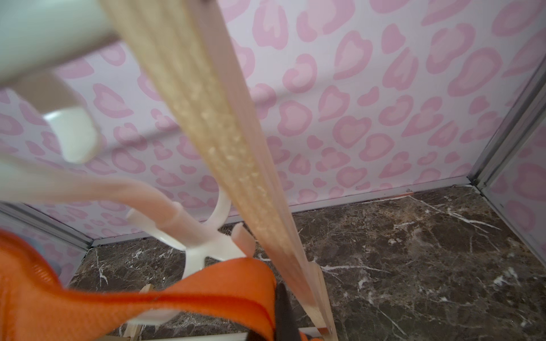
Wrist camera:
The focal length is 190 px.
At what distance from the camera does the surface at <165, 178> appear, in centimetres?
~47.9 centimetres

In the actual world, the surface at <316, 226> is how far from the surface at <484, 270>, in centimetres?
~30.4 centimetres

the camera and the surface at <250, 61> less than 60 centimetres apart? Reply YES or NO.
YES

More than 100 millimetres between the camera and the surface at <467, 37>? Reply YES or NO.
YES

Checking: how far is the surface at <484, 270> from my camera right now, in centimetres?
~34.2 centimetres

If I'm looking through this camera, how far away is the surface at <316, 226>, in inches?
~18.8 inches

